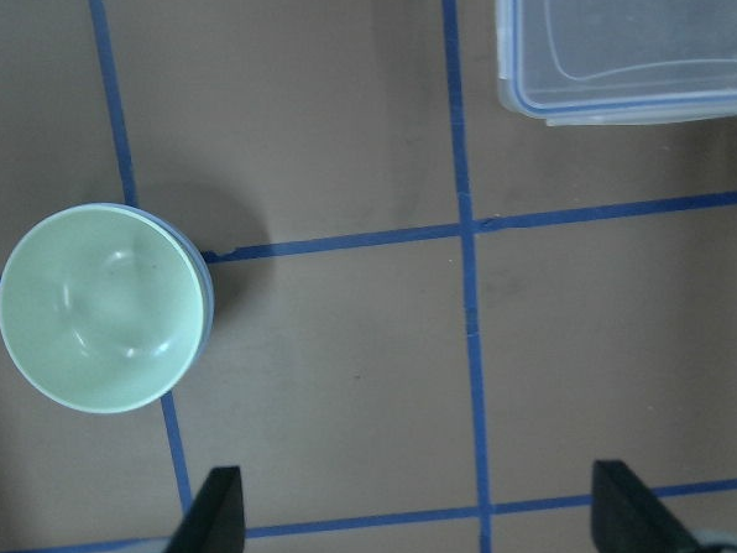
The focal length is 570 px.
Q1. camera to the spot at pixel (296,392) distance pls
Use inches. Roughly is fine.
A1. 18 inches.

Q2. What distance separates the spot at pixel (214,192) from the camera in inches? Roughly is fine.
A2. 17 inches.

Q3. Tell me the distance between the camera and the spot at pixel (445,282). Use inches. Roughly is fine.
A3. 17 inches.

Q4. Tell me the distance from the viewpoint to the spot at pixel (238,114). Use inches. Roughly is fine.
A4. 16 inches.

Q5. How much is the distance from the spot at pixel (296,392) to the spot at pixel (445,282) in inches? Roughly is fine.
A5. 6 inches.

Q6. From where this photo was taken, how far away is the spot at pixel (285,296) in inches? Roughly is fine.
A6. 17 inches.

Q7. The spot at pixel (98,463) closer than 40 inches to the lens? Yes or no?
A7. Yes.

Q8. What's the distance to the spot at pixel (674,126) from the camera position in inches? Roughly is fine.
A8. 16 inches.

